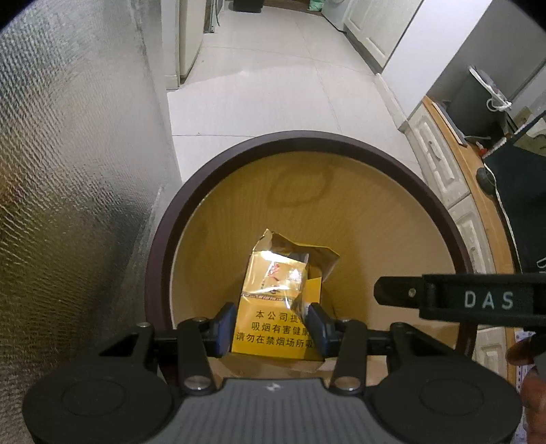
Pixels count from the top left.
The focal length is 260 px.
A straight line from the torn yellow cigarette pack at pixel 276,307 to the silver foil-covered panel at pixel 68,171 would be 0.164 metres long.
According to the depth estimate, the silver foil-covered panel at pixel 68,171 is 0.125 metres from the camera.
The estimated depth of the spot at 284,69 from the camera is 1.064 metres.
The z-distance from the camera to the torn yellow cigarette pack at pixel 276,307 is 0.134 metres.
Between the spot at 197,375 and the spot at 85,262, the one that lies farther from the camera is the spot at 85,262.
